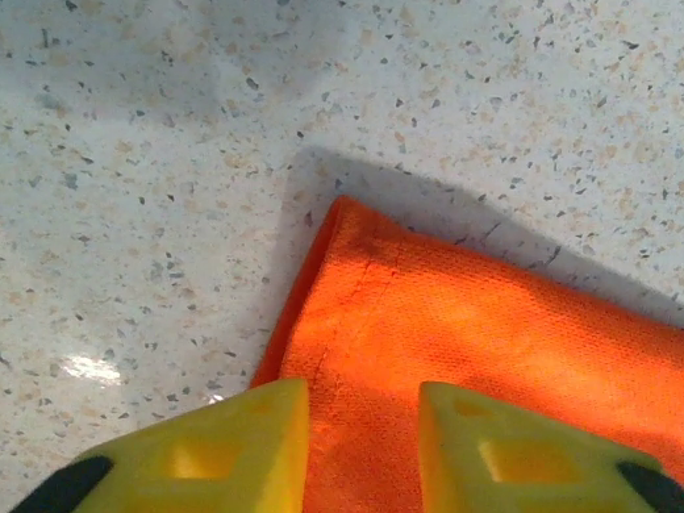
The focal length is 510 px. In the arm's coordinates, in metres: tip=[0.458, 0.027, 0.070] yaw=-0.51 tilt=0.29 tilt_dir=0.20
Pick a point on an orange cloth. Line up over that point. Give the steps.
Orange cloth: at (395, 309)
Spot straight below the gripper: (324, 301)
Offset right in the image ≈ 0.019 m
Offset up in the image ≈ -0.003 m
Image right, in the arm's axes = (cos(yaw), sin(yaw)) = (cos(-0.51), sin(-0.51)) = (0.873, -0.488)
Image up, in the arm's axes = (-sin(yaw), cos(yaw)) = (0.488, 0.873)
Move = offset right × image right + offset up × image up = 0.019 × (0.873, -0.488) + (-0.003) × (0.488, 0.873) = (0.015, -0.012) m
New position = tip + move = (0.458, 0.027) + (0.015, -0.012) = (0.473, 0.015) m
Length of the move = √(0.015² + (-0.012)²) = 0.019 m
Already lined up (within 0.02 m)? 0.019 < 0.02, so yes
